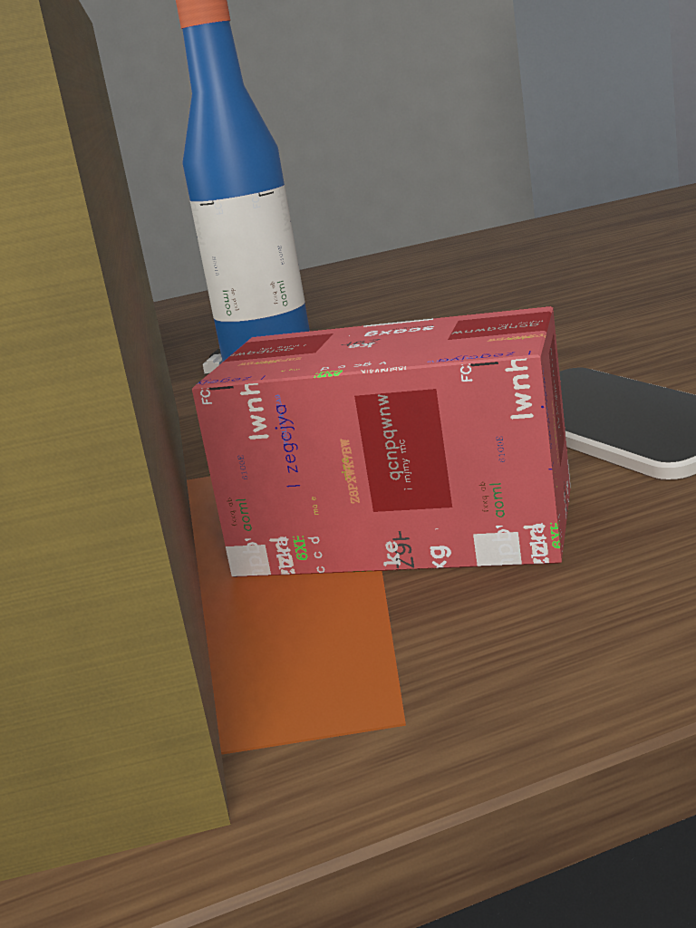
Q: the camera and the phone at [630, 423] less than 78 cm apart? (Y/N)
A: Y
Q: How far off is the spot at pixel [252, 370] from whoever took this picture?
A: 41.4 cm
Q: What depth does the camera see the bottle at [236, 190] at?
A: 66.9 cm
Q: What distance separates the spot at pixel [604, 888] from the camera?
A: 142.3 cm
Q: Quick one: depth of the box at [391, 447]?
A: 39.5 cm
Q: Would you say the spot at pixel [128, 294] sits under 51 cm away from the camera? (Y/N)
A: Y
Q: Work out whether the spot at pixel [120, 140] or the spot at pixel [459, 333] is the more distant one.
A: the spot at pixel [120, 140]
Q: Could you estimate how far the spot at pixel [39, 425] is from the camera?
A: 24.8 cm
